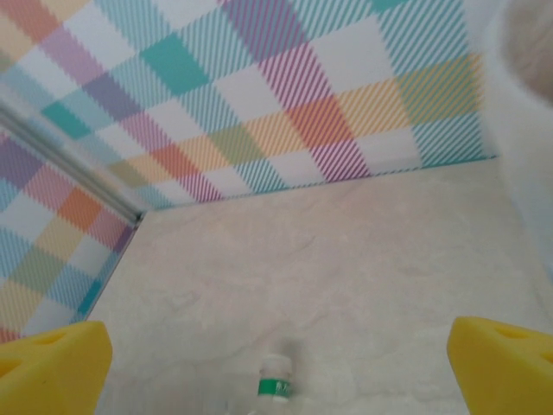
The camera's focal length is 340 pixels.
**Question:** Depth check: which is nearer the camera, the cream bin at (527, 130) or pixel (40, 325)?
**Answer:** Between the cream bin at (527, 130) and pixel (40, 325), the one more in the foreground is the cream bin at (527, 130).

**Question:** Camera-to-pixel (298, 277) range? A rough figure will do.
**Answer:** From the viewpoint of this photo, pixel (298, 277) is 541mm away.

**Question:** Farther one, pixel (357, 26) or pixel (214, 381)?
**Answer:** From the camera's viewpoint, the farther of pixel (357, 26) and pixel (214, 381) is pixel (214, 381).

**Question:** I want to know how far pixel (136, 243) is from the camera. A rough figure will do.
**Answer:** The distance from the camera to pixel (136, 243) is 856mm.

